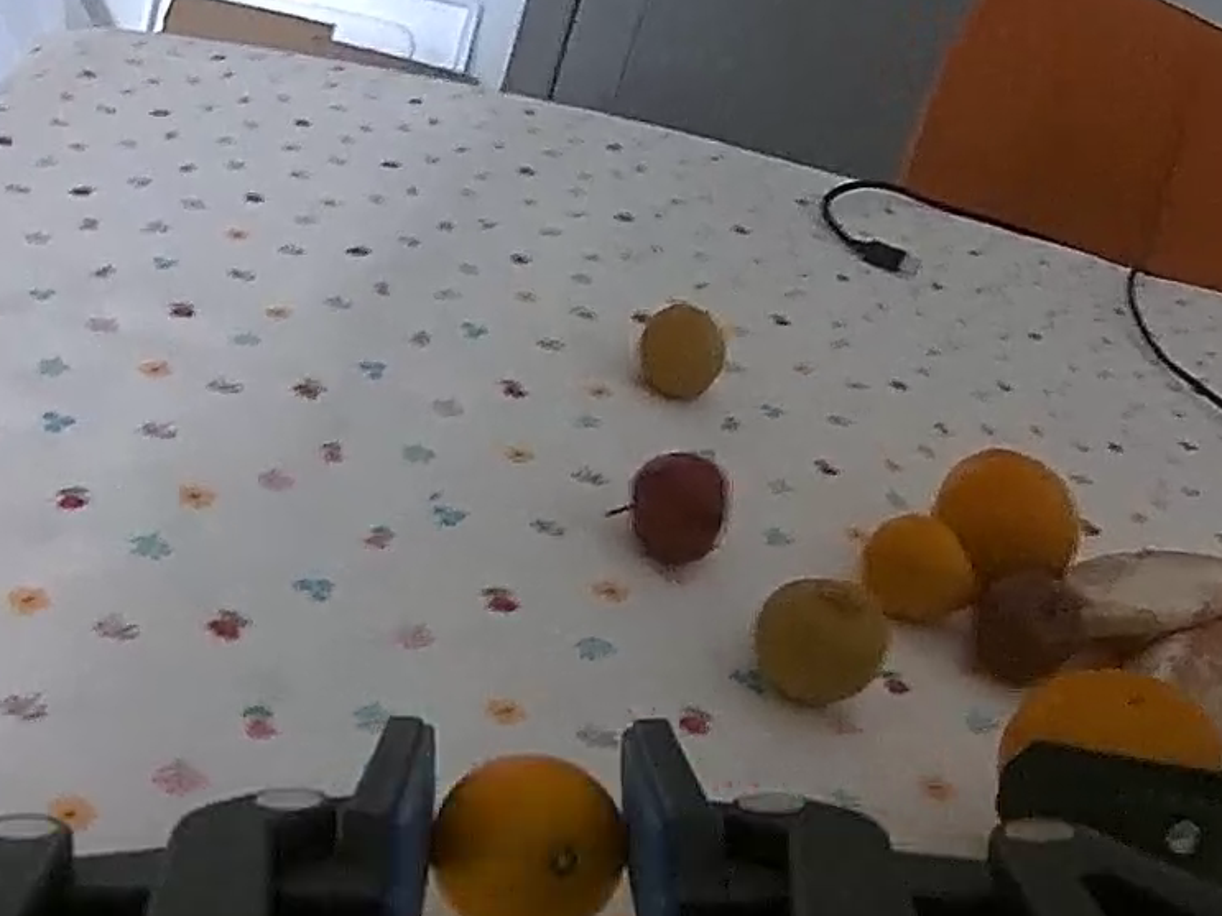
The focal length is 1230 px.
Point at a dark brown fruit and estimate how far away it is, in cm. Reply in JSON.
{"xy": [680, 499], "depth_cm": 26.2}
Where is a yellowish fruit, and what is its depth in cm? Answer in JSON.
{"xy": [816, 625], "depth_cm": 23.1}
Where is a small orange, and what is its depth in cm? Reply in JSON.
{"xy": [525, 849], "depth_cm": 12.9}
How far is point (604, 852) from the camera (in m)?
0.130
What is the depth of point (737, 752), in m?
0.221
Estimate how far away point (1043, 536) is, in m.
0.277
